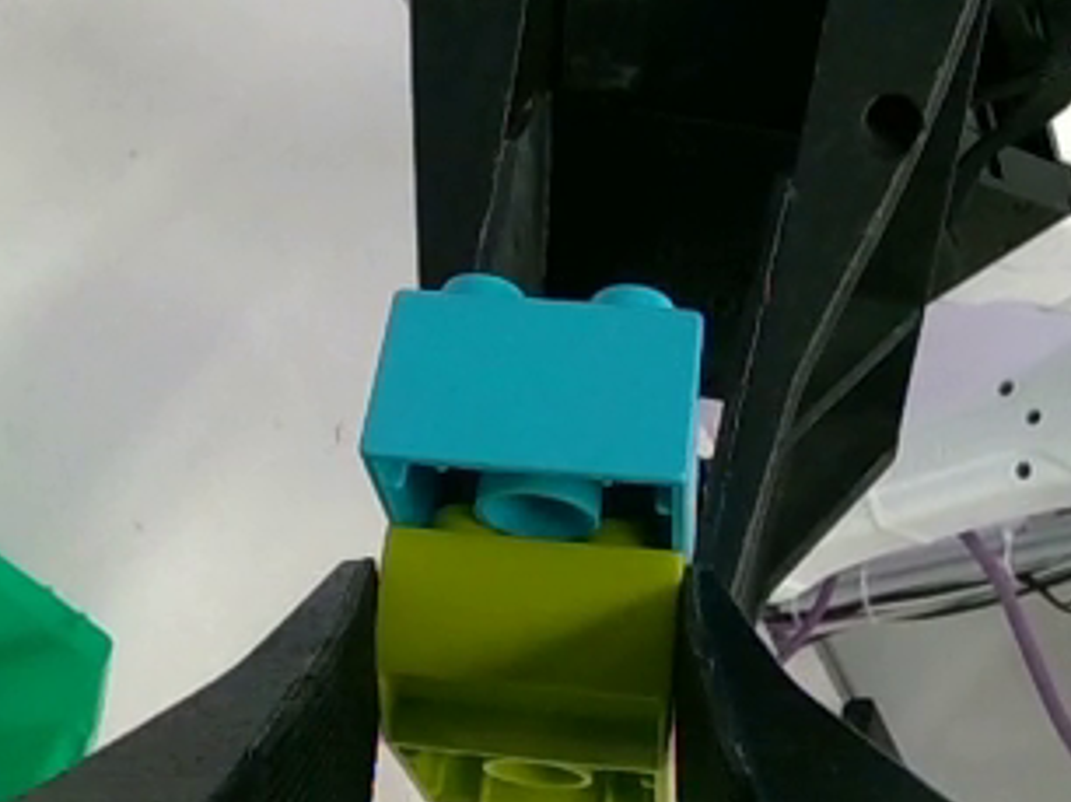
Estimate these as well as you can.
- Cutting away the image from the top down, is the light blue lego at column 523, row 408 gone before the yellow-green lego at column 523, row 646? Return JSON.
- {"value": "yes"}
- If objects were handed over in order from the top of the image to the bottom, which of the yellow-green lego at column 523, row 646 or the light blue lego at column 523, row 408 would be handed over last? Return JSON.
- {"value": "the yellow-green lego"}
